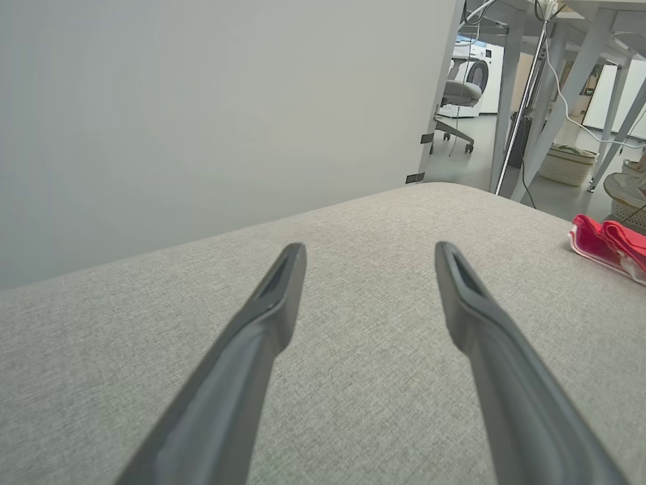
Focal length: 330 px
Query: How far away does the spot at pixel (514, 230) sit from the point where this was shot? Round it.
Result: 38 cm
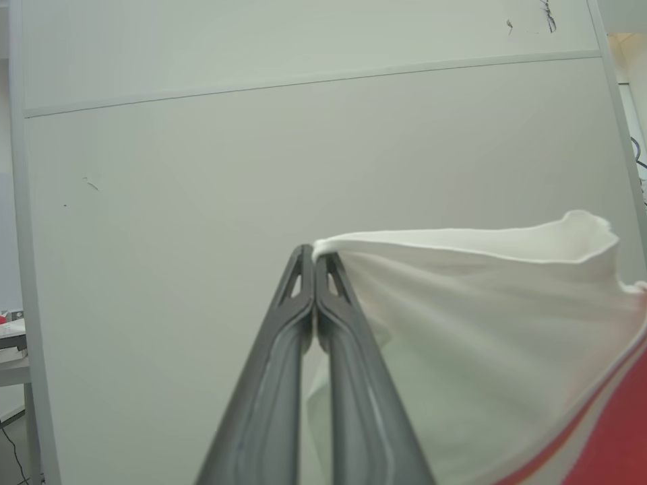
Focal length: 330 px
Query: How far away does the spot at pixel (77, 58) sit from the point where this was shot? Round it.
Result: 55 cm
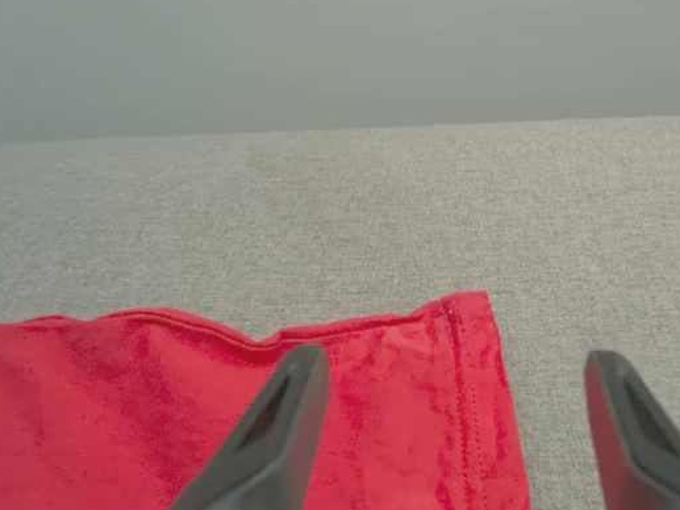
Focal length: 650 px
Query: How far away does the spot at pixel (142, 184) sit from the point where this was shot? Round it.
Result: 36 cm
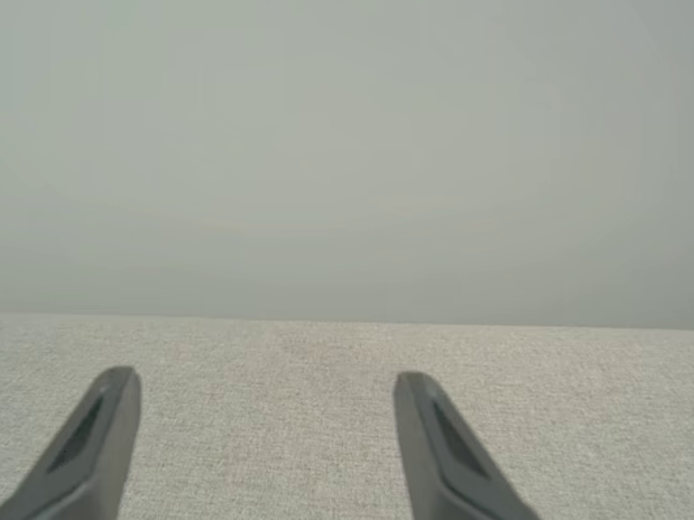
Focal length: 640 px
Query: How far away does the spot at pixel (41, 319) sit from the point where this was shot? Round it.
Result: 47 cm
